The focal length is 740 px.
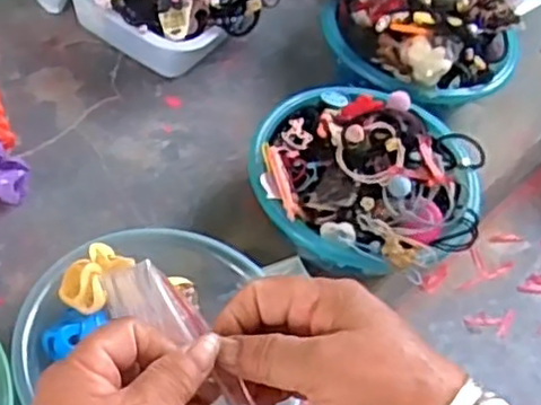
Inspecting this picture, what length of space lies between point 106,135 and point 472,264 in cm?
55.5

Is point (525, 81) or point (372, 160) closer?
point (372, 160)

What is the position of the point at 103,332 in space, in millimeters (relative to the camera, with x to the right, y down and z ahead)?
(-73, 57, 315)

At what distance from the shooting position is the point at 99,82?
2.899 ft

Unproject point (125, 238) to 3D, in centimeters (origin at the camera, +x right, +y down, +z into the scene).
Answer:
(-13.5, 3.4, 68.0)

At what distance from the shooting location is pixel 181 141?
2.810 feet

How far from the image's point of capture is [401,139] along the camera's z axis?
2.361ft

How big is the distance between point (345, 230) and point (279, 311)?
14.75 inches

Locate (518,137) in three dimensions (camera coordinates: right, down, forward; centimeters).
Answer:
(29.5, -7.6, 97.2)

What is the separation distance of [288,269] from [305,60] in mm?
341

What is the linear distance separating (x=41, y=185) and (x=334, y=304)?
1.695ft

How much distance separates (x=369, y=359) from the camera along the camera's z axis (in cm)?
30.3

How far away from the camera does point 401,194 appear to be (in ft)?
2.299

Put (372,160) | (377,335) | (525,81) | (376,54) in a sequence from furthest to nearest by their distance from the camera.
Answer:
1. (525,81)
2. (376,54)
3. (372,160)
4. (377,335)

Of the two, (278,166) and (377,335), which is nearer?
(377,335)

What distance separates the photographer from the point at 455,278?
3.517 feet

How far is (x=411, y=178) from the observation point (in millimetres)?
717

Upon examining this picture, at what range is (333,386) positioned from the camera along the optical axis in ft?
1.001

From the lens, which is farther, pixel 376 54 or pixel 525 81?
pixel 525 81

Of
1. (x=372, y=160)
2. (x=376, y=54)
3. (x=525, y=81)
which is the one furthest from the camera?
(x=525, y=81)

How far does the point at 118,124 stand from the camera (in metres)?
0.855

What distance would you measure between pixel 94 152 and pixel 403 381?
57.9cm

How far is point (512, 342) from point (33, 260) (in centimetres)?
65.5
